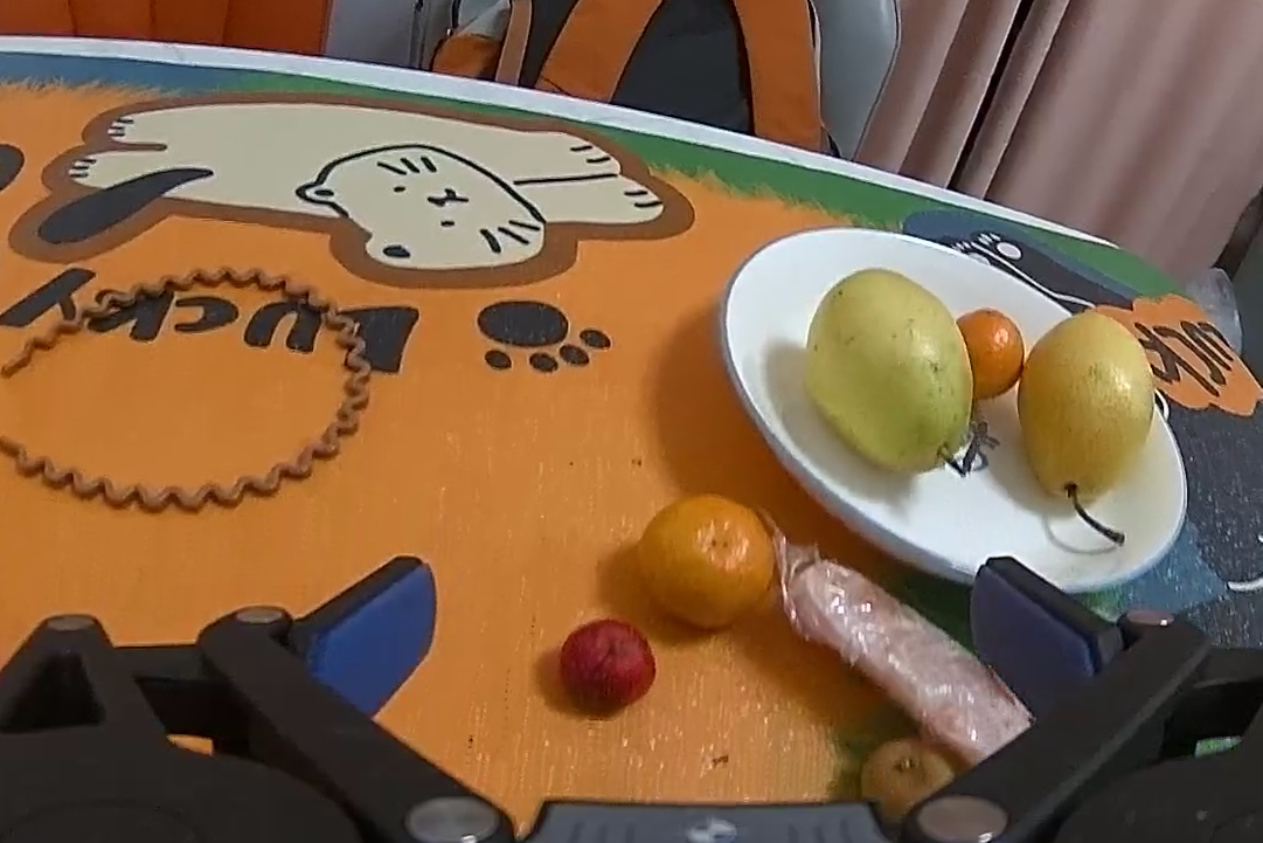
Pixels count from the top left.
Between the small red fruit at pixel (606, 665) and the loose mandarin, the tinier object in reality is the small red fruit.
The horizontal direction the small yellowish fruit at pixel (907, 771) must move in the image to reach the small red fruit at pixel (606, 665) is left.
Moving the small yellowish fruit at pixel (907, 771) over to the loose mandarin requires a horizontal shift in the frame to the left.
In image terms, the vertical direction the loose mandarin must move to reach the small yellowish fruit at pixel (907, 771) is down.
